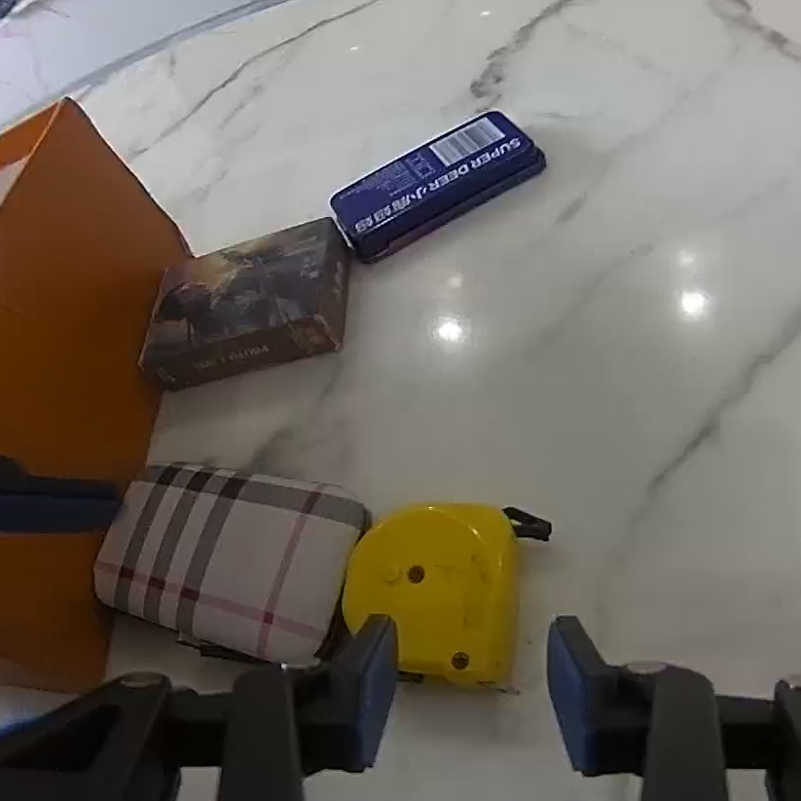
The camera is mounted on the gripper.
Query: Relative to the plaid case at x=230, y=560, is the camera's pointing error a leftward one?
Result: No
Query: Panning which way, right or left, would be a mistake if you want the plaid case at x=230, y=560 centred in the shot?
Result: Right
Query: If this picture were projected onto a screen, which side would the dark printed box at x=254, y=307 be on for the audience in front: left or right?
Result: Left
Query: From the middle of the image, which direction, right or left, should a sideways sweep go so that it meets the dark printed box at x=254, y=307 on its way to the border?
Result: Left
